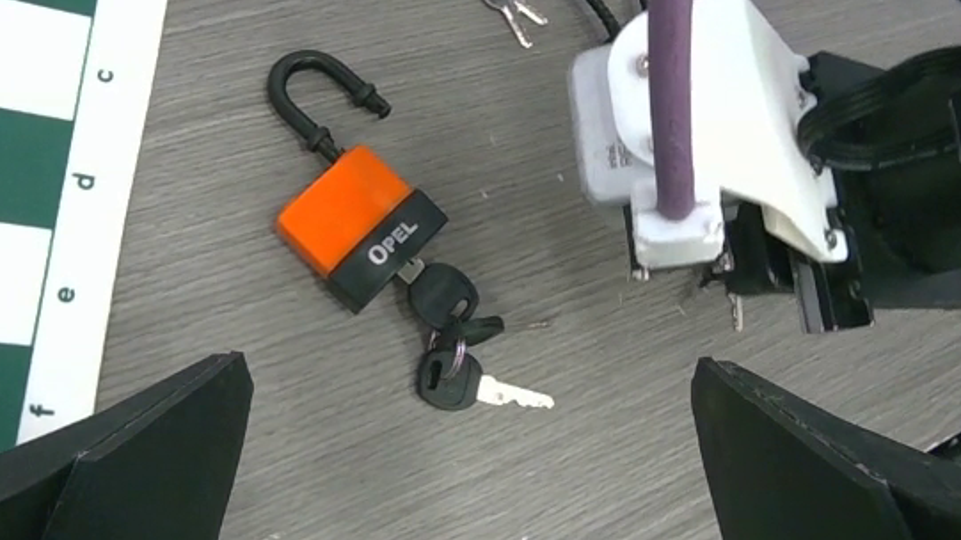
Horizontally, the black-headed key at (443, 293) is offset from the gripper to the left.
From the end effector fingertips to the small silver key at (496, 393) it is six inches.
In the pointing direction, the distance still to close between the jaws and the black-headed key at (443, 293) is three inches.
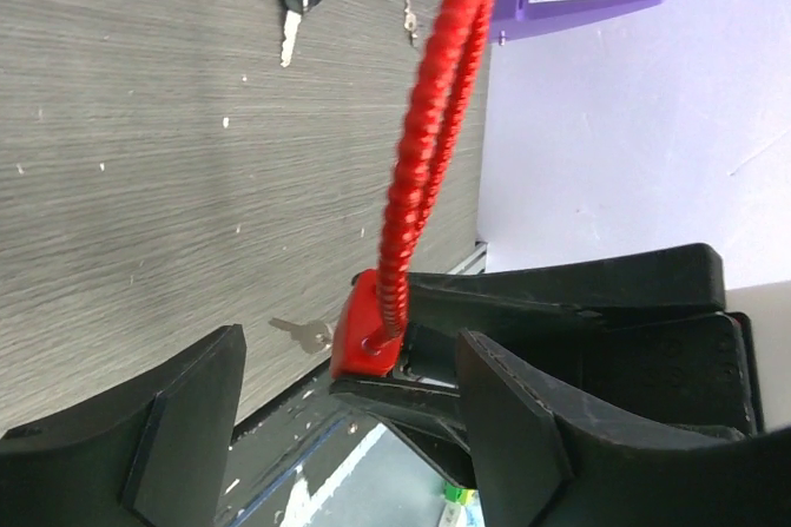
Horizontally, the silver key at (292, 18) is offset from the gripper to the left.
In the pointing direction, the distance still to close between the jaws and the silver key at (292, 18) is nine inches.
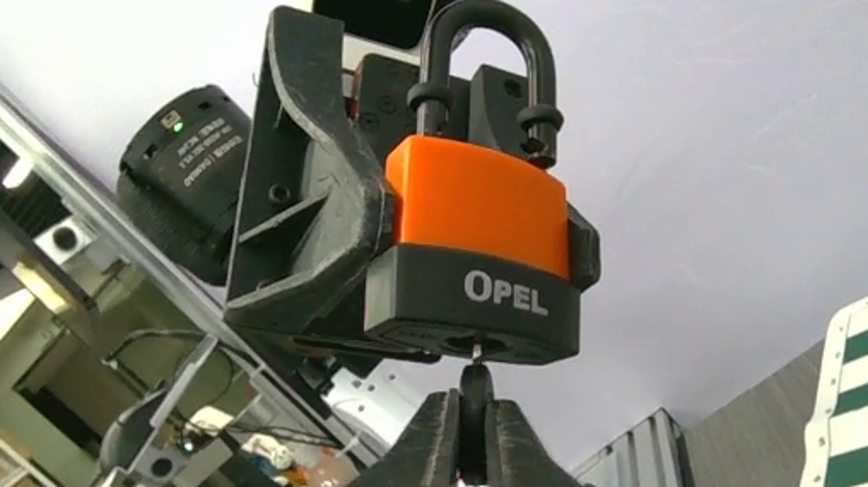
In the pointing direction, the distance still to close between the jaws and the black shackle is three inches.
